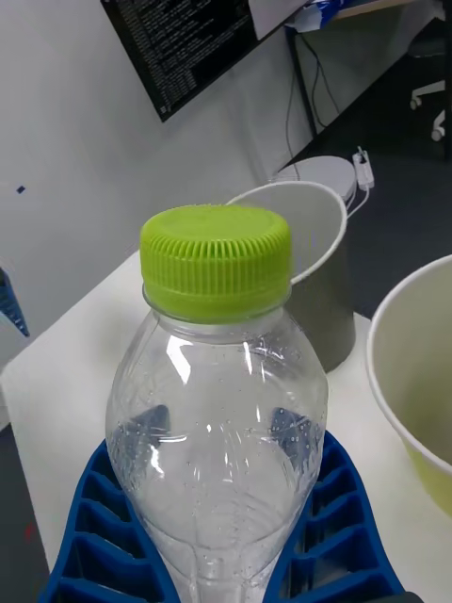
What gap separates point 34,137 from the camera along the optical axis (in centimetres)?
148.4

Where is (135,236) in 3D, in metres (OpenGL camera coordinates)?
(-0.460, 0.363, -1.963)

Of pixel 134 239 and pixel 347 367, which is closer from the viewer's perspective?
pixel 347 367

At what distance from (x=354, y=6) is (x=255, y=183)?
990 mm

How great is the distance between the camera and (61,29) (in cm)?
140.5

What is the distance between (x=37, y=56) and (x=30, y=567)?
6.306ft

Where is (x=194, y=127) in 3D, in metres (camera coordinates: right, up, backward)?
(-0.144, 0.923, -1.924)

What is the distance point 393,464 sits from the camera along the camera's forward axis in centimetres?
44.6

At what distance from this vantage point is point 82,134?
159.6cm

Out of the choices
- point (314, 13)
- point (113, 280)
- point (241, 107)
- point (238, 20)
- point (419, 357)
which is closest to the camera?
point (419, 357)

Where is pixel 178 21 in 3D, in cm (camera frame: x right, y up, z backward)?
(-16.7, 108.6, -140.1)

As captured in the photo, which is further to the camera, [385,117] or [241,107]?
[385,117]

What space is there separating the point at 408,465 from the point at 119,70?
1.799m

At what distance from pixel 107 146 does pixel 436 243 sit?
150.0 cm

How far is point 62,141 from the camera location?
1555 millimetres

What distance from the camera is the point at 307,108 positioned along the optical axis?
2356mm

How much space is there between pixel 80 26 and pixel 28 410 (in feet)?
4.856

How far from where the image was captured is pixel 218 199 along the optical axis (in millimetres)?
2233

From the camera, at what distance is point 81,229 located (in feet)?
5.769

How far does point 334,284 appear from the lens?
0.428m

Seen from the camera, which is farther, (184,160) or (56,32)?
(184,160)

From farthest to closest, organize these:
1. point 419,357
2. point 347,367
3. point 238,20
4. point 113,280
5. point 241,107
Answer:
1. point 241,107
2. point 238,20
3. point 113,280
4. point 347,367
5. point 419,357

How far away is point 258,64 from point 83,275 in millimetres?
1491
